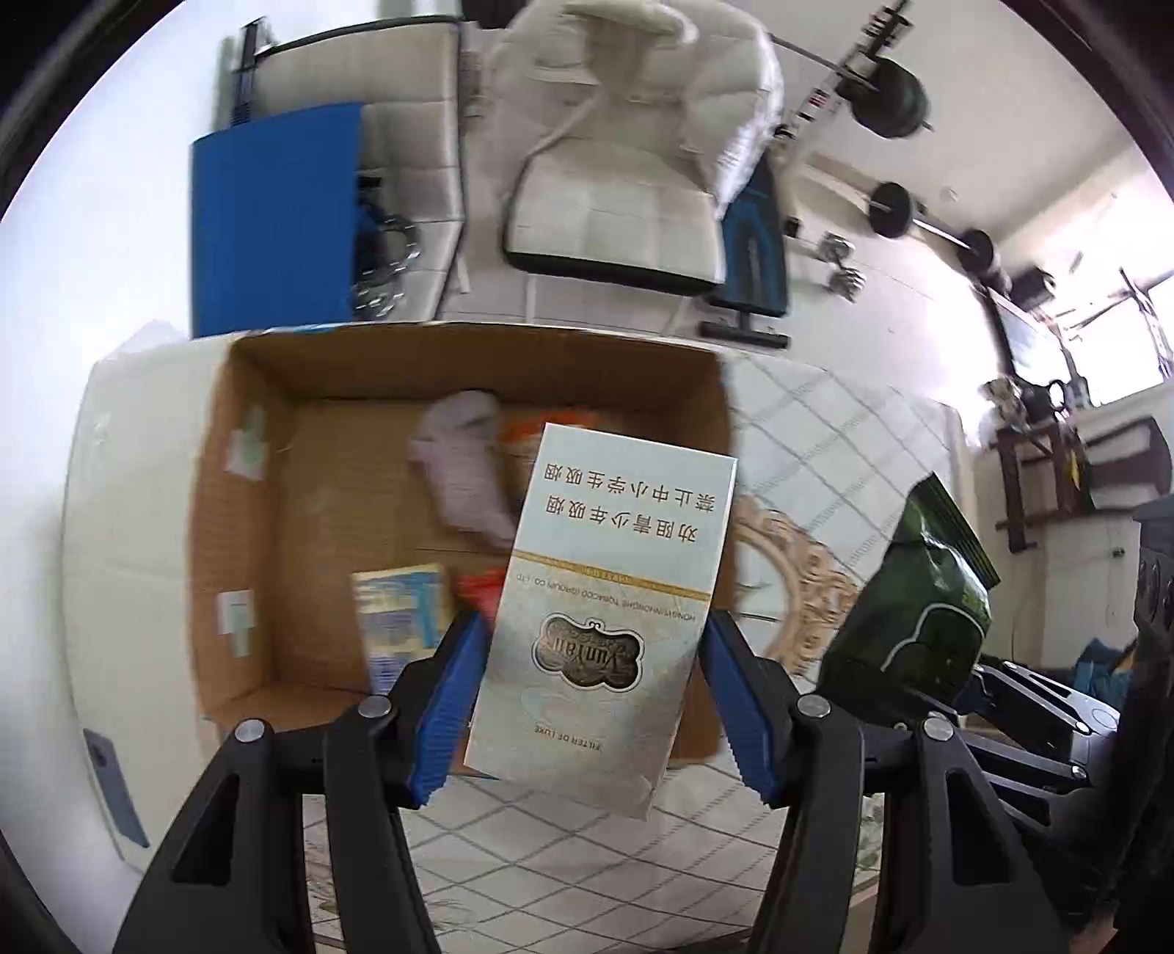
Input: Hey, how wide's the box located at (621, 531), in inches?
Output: 1.9
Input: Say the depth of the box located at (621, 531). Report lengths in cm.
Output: 10.7
